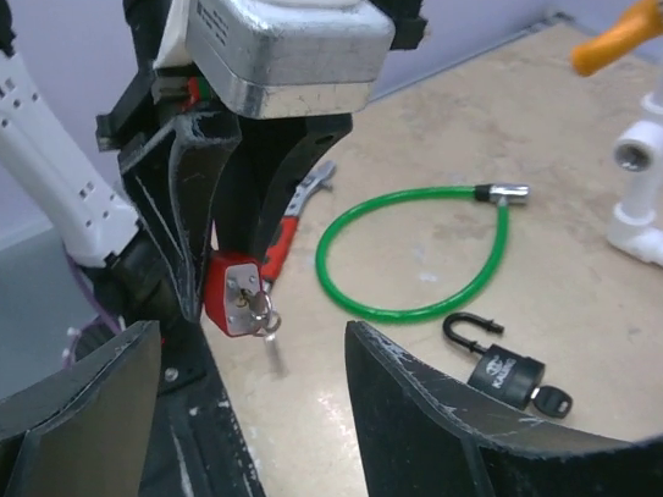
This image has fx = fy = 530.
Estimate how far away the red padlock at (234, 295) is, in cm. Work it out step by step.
True size ≈ 3.6 cm
Edges: (234, 253), (234, 336)
Size in the image = 336 - 253 = 83 px
Depth = focal length * true size / size in the image = 530 * 3.6 / 83 = 23.0 cm
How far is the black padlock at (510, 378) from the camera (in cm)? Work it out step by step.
True size ≈ 12.7 cm
Edges: (446, 319), (552, 416)
Size in the image = sqrt((552 - 446)^2 + (416 - 319)^2) = 144 px
Depth = focal length * true size / size in the image = 530 * 12.7 / 144 = 46.7 cm
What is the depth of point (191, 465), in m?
0.50
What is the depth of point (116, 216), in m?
0.49
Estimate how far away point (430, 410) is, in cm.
8.2
